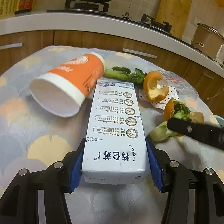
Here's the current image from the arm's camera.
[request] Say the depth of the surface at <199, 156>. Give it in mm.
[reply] Roughly 173 mm from the viewpoint.
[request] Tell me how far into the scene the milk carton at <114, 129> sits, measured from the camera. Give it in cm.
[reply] Close to 11.3 cm.
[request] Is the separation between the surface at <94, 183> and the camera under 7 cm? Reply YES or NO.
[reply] NO
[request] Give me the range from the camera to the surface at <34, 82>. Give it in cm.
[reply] Somewhere near 13.2 cm.
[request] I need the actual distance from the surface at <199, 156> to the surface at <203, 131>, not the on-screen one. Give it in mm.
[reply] It comes to 132 mm.
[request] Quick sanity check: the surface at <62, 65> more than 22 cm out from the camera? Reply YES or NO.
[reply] NO
